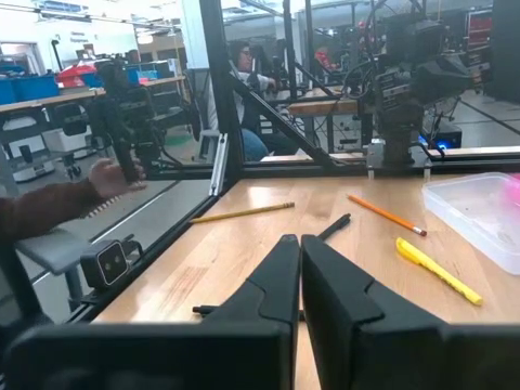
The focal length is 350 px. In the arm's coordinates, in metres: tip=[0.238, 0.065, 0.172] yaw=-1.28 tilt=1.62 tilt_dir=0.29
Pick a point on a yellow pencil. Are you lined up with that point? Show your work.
Yellow pencil: at (406, 249)
Where the gripper would land if lowered vertically: below the picture
Error right in the picture ≈ 0.138 m
Error up in the picture ≈ 0.296 m
Picture right, in the arm's axes = (cos(yaw), sin(yaw)) = (cos(-1.28), sin(-1.28)) = (0.287, -0.958)
Picture up, in the arm's axes = (-sin(yaw), cos(yaw)) = (0.958, 0.287)
Move = error right × picture right + error up × picture up = 0.138 × (0.287, -0.958) + 0.296 × (0.958, 0.287) = (0.323, -0.047) m
New position = tip + move = (0.238, 0.065) + (0.323, -0.047) = (0.561, 0.018) m
Length of the move = √(0.323² + (-0.047)²) = 0.326 m
Lined up (within 0.02 m)? 0.326 ≥ 0.02, so no
